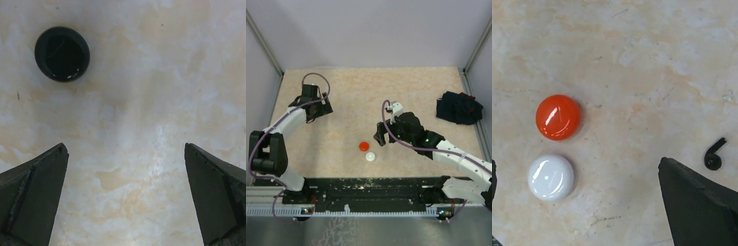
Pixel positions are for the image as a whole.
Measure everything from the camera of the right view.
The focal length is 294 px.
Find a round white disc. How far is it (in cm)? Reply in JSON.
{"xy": [550, 176], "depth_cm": 29.6}
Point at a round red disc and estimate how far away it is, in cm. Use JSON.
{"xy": [558, 117], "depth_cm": 30.2}
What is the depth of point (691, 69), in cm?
29.5
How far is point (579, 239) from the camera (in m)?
0.300
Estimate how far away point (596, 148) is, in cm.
30.9
